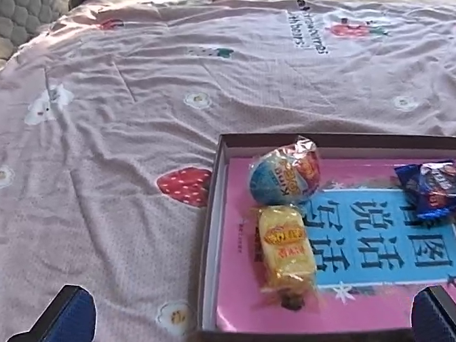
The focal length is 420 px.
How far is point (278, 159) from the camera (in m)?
0.384
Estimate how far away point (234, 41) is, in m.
0.671
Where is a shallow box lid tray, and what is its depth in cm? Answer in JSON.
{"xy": [214, 211], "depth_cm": 38.1}
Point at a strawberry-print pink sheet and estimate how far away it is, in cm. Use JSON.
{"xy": [129, 129], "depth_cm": 49.9}
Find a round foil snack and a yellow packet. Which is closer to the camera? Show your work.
Round foil snack: at (285, 170), depth ~ 37.7 cm
Yellow packet: at (283, 248), depth ~ 33.8 cm
Compare the depths: 33.8 < 37.7
Closer: yellow packet
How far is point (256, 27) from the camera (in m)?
0.721
